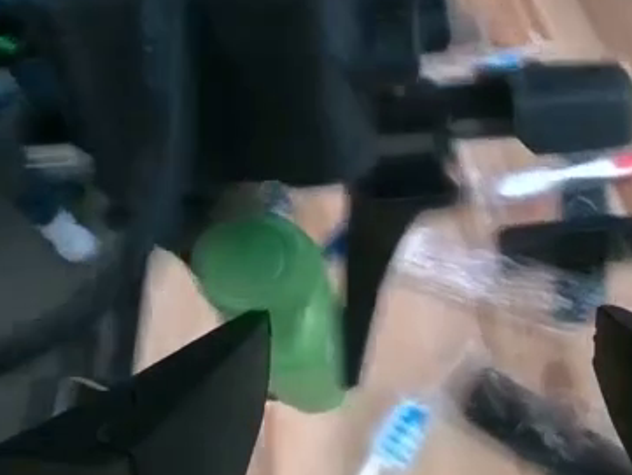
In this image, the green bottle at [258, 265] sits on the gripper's left.
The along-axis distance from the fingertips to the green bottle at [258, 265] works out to 0.016m.
